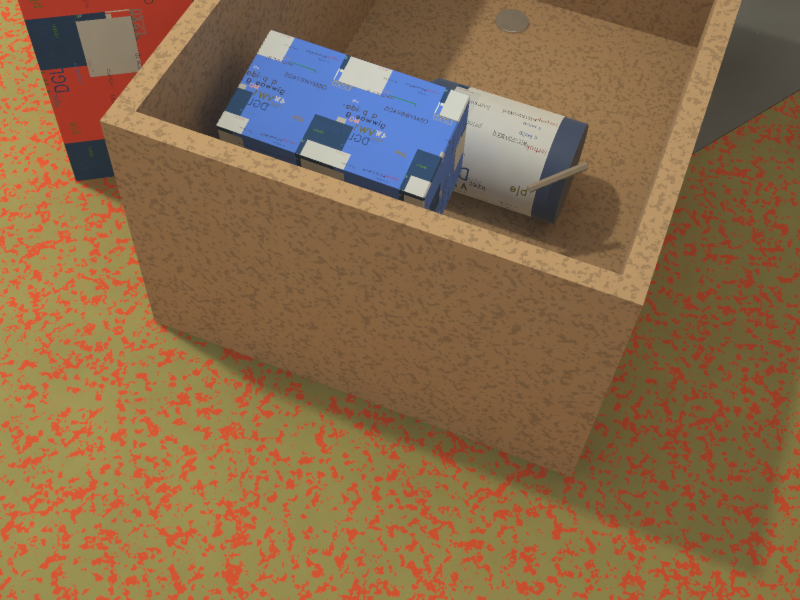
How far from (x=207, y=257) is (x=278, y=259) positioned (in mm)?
47

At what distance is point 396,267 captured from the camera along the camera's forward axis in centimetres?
48.9

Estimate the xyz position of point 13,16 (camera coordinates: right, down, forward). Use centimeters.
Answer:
(-28.4, -20.9, 77.4)

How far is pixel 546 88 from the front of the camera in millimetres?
749

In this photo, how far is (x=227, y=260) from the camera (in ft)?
1.777

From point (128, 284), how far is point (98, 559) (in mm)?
175

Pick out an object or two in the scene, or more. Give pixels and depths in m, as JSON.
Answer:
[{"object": "box", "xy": [350, 121], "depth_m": 0.542}]

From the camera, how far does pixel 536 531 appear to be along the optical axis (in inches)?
22.26

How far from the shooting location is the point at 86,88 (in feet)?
2.050

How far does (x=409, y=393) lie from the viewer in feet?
1.897

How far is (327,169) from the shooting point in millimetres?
535

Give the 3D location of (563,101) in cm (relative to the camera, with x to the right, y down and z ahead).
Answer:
(11.5, -14.0, 74.2)

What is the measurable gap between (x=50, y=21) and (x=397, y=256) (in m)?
0.254

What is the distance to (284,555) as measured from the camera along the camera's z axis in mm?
552

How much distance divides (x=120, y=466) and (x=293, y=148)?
0.655 ft

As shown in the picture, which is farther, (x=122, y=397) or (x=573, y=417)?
(x=122, y=397)

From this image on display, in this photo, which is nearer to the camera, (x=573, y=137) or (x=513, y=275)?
(x=513, y=275)

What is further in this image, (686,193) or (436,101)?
(686,193)
